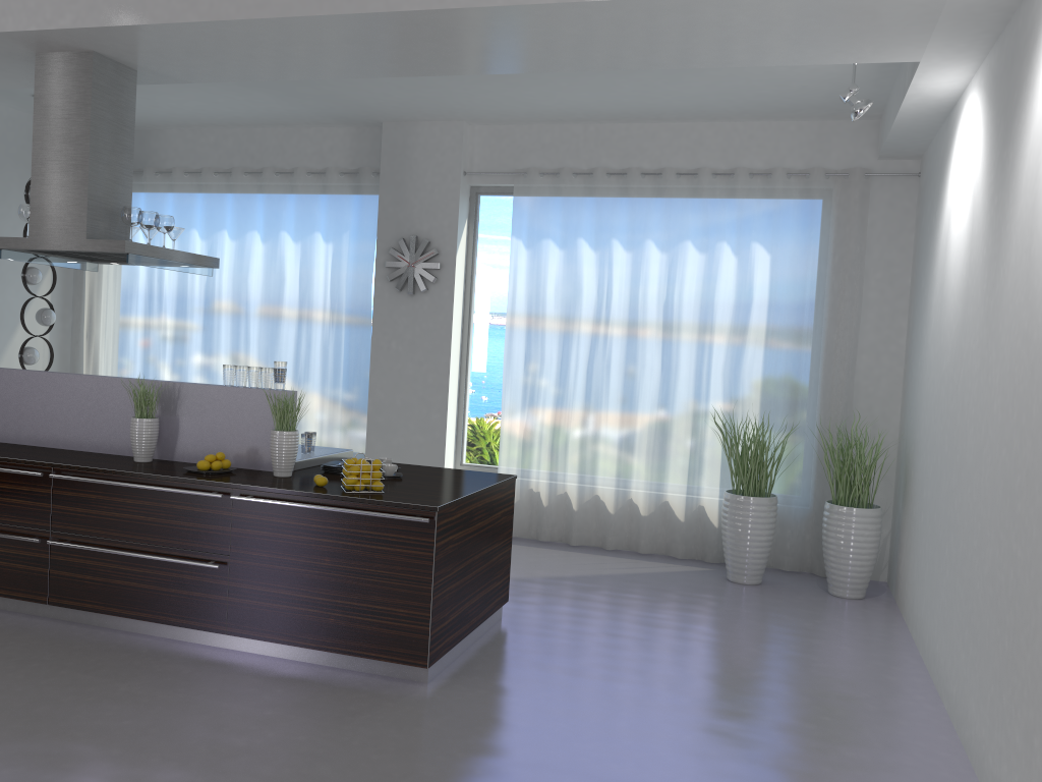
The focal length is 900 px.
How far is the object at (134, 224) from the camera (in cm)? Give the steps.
Endpoints: (132, 206), (130, 240)
Real size ≈ 20.8 cm
Size in pixels = √((132 - 130)² + (240 - 206)²) = 34 px
Distance = focal length × real size / size in pixels = 900 × 20.8 / 34 = 550.6 cm
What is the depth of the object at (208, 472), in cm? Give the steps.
Endpoints: (184, 469), (235, 471)
Real size ≈ 27.3 cm
Size in pixels = √((235 - 184)² + (471 - 469)²) = 51 px
Distance = focal length × real size / size in pixels = 900 × 27.3 / 51 = 481.8 cm
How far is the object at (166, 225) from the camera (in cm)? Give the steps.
Endpoints: (164, 215), (164, 236)
Real size ≈ 13.7 cm
Size in pixels = 236 - 215 = 21 px
Distance = focal length × real size / size in pixels = 900 × 13.7 / 21 = 587.1 cm
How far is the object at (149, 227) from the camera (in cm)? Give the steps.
Endpoints: (145, 210), (149, 244)
Real size ≈ 21.1 cm
Size in pixels = √((149 - 145)² + (244 - 210)²) = 34 px
Distance = focal length × real size / size in pixels = 900 × 21.1 / 34 = 558.5 cm
